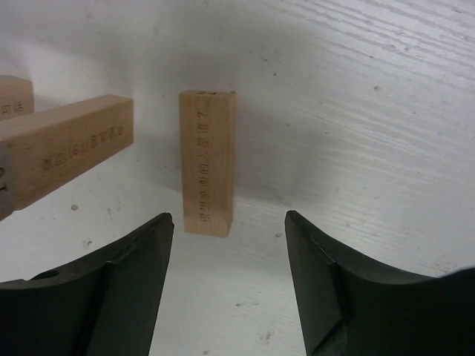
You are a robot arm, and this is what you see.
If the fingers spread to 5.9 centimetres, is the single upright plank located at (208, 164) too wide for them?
no

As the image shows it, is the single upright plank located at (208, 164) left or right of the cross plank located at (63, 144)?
right

